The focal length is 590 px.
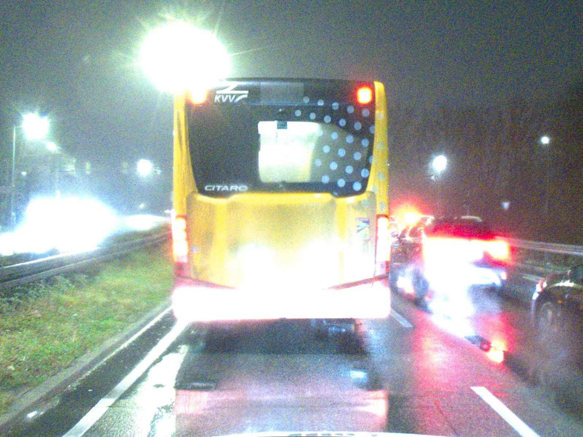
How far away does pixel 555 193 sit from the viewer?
42.4 meters

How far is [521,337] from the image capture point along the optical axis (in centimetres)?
770

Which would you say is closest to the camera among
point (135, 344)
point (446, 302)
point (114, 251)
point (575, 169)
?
point (135, 344)

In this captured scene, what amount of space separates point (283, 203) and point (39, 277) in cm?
452

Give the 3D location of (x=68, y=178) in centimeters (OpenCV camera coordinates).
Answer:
(-2581, -435, 6855)

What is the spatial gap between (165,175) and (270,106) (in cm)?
135

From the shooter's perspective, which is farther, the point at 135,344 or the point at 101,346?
the point at 135,344

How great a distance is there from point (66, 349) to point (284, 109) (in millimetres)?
3404

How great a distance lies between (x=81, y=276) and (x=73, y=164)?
2100 inches

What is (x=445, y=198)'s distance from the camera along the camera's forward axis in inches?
451

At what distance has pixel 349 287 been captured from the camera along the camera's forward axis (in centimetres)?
655

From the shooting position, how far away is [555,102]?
4442 centimetres

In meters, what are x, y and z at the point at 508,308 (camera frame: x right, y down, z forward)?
(3.83, 1.52, 10.33)

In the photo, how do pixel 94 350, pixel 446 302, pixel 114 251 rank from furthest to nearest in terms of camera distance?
pixel 114 251 → pixel 446 302 → pixel 94 350

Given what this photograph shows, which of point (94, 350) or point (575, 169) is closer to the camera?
point (94, 350)

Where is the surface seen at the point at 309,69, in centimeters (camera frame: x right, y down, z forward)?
(19, -155, 641)

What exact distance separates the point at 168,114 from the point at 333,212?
2068 mm

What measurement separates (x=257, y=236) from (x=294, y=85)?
167cm

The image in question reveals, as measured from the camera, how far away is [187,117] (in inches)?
257

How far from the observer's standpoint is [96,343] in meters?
6.77

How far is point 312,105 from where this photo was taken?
21.3 feet

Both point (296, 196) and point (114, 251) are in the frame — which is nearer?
point (296, 196)

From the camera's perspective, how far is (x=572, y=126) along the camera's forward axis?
3498 centimetres
